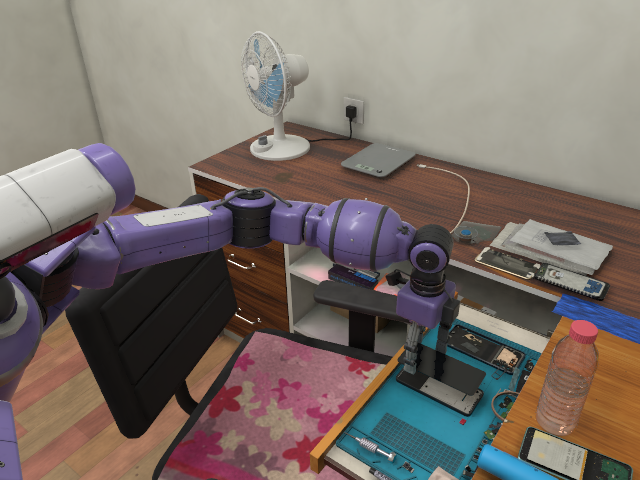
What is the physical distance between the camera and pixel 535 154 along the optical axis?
1.610 m

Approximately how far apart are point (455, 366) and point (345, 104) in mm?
1149

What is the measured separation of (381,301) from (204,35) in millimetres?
1436

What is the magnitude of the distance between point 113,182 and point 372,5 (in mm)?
1374

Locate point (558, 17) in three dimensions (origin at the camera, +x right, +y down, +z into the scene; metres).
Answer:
(0.620, -0.579, 1.412)

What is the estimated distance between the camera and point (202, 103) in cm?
241.4

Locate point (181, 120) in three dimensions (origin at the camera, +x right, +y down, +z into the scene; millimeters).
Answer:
(-653, -563, 2559)

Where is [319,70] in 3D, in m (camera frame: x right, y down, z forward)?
(-0.002, -0.608, 1.948)

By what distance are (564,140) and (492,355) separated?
0.723 m

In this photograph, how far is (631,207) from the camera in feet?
4.965

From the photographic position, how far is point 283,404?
1.285 m

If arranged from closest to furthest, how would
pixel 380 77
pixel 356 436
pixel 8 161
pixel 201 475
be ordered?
pixel 356 436 < pixel 201 475 < pixel 380 77 < pixel 8 161

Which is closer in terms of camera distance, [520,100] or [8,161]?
[520,100]

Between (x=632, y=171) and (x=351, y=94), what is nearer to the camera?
(x=632, y=171)

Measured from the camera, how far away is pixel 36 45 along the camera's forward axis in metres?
2.616

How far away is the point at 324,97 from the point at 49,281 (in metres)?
1.425

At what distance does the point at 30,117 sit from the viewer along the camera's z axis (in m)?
2.699

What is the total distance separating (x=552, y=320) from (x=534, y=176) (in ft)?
1.456

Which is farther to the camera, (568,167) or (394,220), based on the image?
(568,167)

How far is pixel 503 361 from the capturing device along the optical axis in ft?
3.795

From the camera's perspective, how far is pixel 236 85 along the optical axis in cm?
223.5

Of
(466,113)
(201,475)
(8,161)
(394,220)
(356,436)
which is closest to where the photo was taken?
(394,220)

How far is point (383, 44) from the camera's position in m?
1.750
